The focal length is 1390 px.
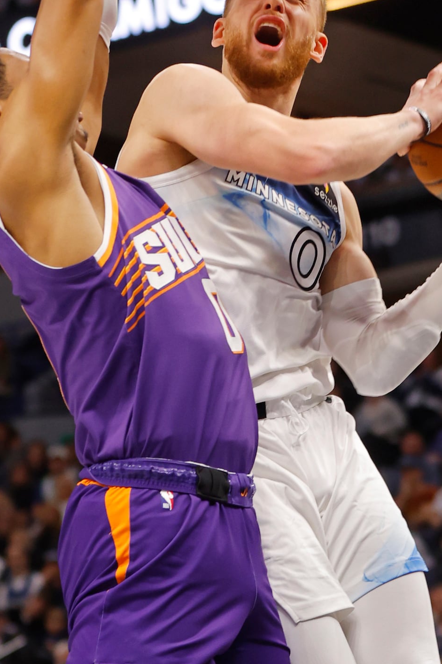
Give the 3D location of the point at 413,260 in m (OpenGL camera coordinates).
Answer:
(1.96, 0.72, -14.19)

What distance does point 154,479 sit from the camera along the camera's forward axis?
9.20ft

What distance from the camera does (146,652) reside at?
2.71m

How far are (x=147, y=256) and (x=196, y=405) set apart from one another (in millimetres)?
326

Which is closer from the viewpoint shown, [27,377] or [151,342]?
[151,342]

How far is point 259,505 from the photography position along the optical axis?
316 cm

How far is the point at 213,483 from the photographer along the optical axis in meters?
2.84

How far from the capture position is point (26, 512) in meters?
13.4

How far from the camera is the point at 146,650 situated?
2714 mm

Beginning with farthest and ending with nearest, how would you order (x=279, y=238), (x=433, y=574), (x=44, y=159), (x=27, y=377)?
(x=27, y=377)
(x=433, y=574)
(x=279, y=238)
(x=44, y=159)

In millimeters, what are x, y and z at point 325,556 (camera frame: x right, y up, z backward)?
(238, -507, -3209)

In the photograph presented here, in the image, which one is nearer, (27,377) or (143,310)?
(143,310)

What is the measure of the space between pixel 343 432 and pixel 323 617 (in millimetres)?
508

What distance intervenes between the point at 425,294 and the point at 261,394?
0.52m

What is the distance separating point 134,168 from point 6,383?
12875 millimetres

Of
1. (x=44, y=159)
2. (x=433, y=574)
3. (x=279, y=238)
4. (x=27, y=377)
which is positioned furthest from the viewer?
(x=27, y=377)

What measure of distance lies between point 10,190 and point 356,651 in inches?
51.5

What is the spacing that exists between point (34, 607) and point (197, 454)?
8929 millimetres

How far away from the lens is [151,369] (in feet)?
9.18

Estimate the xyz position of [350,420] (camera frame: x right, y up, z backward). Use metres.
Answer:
(0.32, -0.22, -3.48)

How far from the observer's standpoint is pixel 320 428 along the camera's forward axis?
3363 millimetres

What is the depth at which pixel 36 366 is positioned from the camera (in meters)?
16.0

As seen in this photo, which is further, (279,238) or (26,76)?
(279,238)
